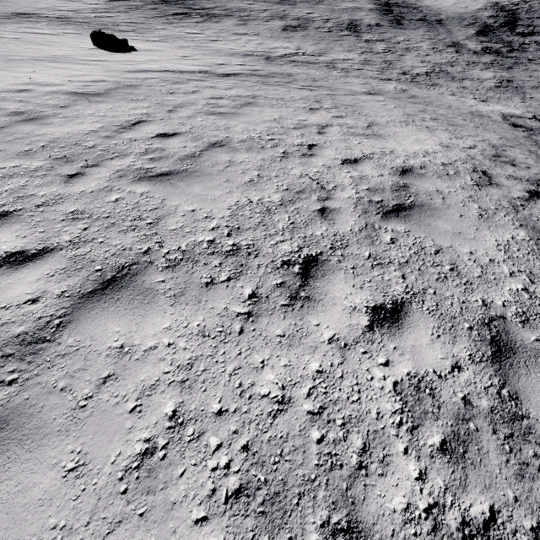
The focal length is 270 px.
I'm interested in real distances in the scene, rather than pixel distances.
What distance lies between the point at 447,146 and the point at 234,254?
7810mm

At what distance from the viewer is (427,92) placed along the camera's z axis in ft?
56.7

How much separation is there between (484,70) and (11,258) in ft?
120

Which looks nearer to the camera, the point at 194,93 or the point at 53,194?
the point at 53,194

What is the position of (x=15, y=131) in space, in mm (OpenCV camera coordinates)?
(-5145, -2807, 5461)

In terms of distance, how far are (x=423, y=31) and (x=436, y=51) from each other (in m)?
8.71

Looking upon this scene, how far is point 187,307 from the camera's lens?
275cm

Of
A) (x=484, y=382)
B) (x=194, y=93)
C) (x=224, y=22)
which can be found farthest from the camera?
(x=224, y=22)

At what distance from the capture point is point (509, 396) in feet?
7.91

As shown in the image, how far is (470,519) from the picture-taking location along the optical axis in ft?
5.79

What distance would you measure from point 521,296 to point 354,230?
2198mm

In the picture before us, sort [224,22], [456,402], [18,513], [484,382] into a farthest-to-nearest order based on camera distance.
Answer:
[224,22] → [484,382] → [456,402] → [18,513]

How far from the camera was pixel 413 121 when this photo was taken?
32.6 feet

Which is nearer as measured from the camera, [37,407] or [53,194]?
[37,407]

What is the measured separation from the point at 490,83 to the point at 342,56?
40.8 ft

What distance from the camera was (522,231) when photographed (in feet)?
14.9

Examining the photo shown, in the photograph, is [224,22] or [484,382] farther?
[224,22]

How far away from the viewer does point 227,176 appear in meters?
4.86

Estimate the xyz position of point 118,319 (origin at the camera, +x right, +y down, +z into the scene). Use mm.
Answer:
(-1438, 469, 2564)

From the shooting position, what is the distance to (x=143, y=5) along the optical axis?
30.4 m

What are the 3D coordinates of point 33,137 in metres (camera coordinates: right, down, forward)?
(-4.68, -2.63, 5.34)

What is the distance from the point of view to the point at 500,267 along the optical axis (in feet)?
12.4

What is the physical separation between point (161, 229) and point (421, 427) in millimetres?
3527
